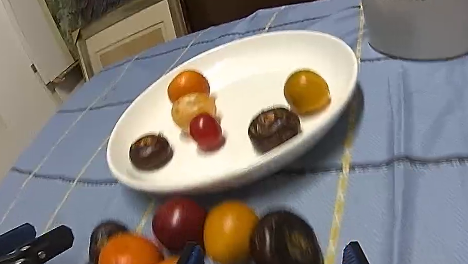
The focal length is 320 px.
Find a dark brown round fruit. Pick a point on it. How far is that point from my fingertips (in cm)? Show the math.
Where the fingertips would meet: pixel (277, 256), depth ~ 12.9 cm
Dark brown round fruit: pixel (285, 249), depth ~ 16.2 cm
Ahead = object depth - fingertip depth = 16.2 - 12.9 = 3.3 cm
Right of the fingertips ~ 0.5 cm
Down from the fingertips ~ 0.5 cm
Distance = sqrt(ahead**2 + right**2 + down**2) = sqrt(3.3**2 + 0.5**2 + 0.5**2) = 3.4 cm
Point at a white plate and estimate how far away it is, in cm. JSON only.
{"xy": [247, 71], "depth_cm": 37.1}
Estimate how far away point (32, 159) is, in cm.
44.6
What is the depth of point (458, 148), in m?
0.205
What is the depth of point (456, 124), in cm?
22.2
